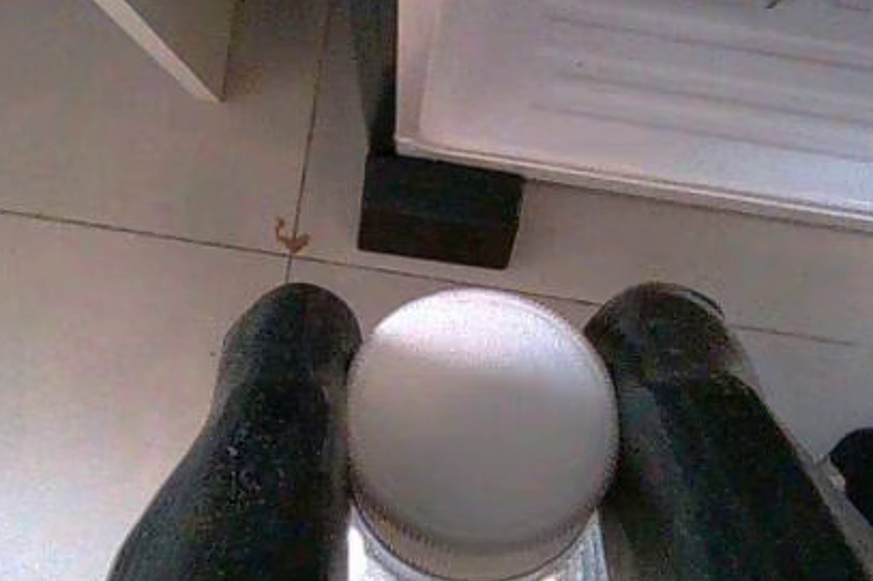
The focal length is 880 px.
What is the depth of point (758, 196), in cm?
57.6
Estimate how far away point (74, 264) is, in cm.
65.7
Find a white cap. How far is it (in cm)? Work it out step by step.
Location: (481, 412)
Endpoints: (482, 290), (482, 579)
Apparent size = 579 - 290 = 289 px
True size: about 2.9 cm
Distance = focal length * true size / apparent size = 880 * 2.9 / 289 = 8.8 cm
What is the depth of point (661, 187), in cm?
58.0
